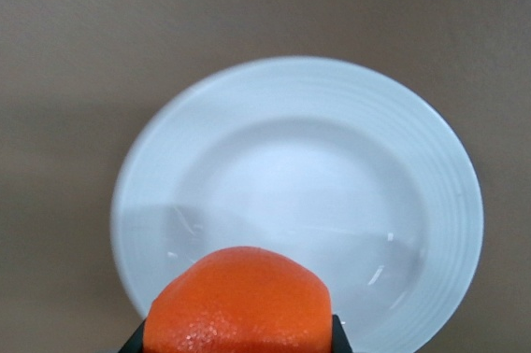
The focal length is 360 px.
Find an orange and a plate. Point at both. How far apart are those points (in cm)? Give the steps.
Orange: at (237, 335), depth ≈ 11.4 cm
Plate: at (304, 158), depth ≈ 21.5 cm
Gap across the image ≈ 7.6 cm
Depth gap = 21.5 - 11.4 = 10.1 cm
Straight-line distance = √(gap across the image² + depth gap²) = √(7.6² + 10.1²) = 12.6 cm
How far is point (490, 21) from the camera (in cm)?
19.2
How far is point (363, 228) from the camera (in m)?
0.226
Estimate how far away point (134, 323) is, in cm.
27.0
